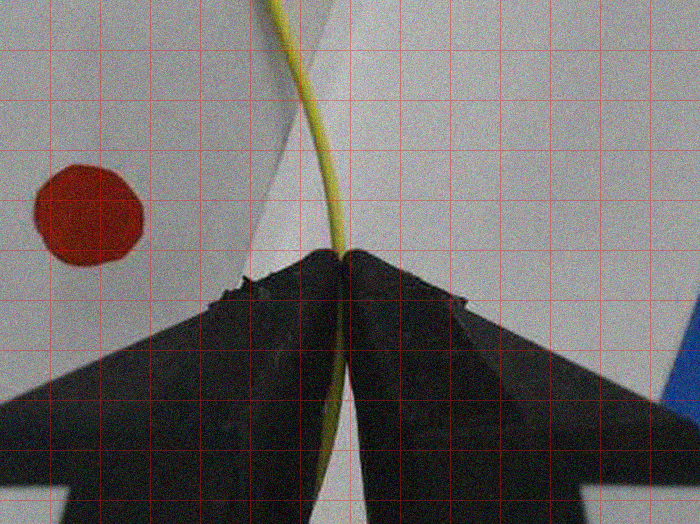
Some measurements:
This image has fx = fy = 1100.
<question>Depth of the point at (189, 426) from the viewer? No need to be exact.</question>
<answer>8 cm.</answer>
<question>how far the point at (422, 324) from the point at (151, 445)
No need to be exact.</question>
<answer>5 cm.</answer>
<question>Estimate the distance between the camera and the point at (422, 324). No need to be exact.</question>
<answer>12 cm.</answer>
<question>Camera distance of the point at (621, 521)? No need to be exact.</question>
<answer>7 cm.</answer>
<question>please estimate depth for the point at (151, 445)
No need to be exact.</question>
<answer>8 cm.</answer>
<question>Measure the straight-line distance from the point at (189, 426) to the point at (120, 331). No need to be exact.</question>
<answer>10 cm.</answer>
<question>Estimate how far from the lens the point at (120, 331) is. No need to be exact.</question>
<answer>17 cm.</answer>
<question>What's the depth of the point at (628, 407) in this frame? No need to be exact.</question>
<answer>9 cm.</answer>
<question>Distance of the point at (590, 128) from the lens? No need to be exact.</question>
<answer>20 cm.</answer>
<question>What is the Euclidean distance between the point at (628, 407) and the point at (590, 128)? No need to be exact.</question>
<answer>12 cm.</answer>
